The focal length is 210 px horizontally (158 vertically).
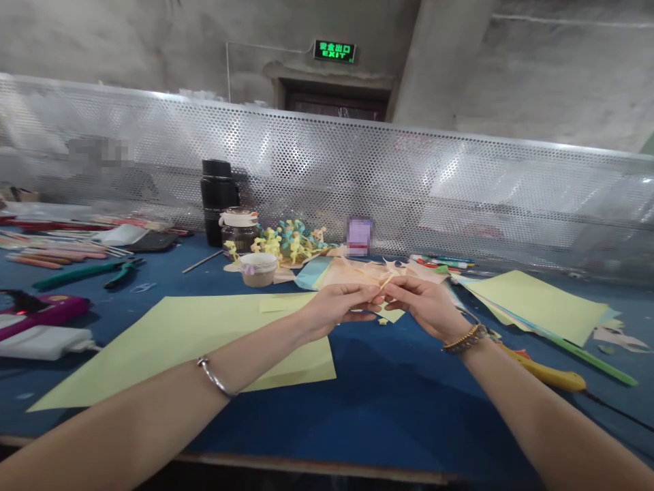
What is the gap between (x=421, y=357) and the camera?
284 mm

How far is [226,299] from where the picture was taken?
16.05 inches

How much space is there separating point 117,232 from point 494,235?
1.168m

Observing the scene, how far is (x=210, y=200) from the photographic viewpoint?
62.0 centimetres

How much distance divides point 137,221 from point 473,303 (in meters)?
1.021

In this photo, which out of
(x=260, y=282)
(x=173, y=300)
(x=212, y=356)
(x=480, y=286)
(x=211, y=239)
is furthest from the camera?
(x=211, y=239)

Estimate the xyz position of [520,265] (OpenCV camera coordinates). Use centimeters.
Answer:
(69.2, 9.6, 69.0)

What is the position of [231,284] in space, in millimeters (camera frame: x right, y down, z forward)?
(-193, 106, 467)

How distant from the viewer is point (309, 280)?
490mm

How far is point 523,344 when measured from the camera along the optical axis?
0.317 metres

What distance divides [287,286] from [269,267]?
69 millimetres

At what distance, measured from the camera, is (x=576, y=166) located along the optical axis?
583 millimetres

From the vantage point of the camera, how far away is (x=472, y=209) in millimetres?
628

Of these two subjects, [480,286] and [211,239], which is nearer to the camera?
[480,286]

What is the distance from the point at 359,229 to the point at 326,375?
50.5cm

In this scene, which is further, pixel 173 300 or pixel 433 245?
pixel 433 245

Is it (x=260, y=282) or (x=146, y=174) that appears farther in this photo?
(x=146, y=174)

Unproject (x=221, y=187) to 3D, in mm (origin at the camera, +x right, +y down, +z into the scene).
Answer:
(-279, -208, 615)

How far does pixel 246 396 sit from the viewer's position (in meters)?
0.250

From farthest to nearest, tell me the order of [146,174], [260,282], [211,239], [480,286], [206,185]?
[146,174], [211,239], [206,185], [480,286], [260,282]

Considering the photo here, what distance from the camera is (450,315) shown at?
24.0 centimetres

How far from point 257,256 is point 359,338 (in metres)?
0.291

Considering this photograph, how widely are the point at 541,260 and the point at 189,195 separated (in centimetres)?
150.3
